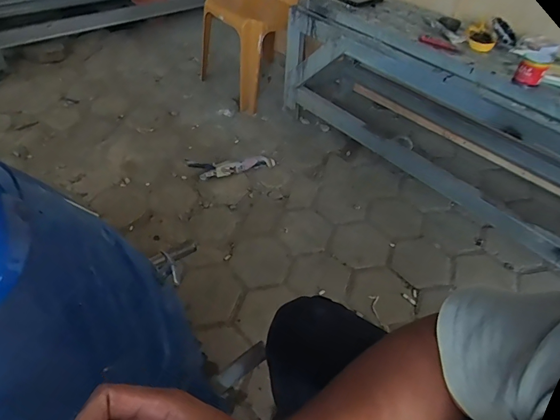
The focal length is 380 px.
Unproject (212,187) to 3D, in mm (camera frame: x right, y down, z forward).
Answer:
(-253, -85, 1431)

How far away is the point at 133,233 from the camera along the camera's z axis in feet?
4.225

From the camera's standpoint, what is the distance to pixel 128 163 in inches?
59.01

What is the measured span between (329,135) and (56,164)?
1.115 m

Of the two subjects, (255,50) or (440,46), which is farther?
(255,50)

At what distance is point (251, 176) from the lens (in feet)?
4.891

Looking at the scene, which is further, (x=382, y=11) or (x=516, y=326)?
(x=382, y=11)

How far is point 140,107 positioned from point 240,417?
1392mm

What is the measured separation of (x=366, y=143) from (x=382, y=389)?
3.977 ft

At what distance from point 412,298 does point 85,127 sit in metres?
1.479

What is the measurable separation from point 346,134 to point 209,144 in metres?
0.584

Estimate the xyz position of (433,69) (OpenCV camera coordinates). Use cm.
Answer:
(44.7, -41.0, 110.9)

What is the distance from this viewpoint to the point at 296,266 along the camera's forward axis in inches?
47.87

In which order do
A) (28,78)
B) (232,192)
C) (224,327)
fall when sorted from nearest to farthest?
(224,327) → (232,192) → (28,78)

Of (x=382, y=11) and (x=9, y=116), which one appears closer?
(x=382, y=11)

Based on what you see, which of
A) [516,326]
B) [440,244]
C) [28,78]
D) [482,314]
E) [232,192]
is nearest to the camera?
[516,326]

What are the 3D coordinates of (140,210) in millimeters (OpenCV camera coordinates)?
(-489, 1, 1339)

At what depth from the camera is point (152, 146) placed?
1.640 meters

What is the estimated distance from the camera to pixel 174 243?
50.25 inches

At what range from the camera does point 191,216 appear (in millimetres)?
1363

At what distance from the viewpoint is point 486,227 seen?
51.20 inches

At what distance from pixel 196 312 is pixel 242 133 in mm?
872

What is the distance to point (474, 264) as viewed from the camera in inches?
48.17
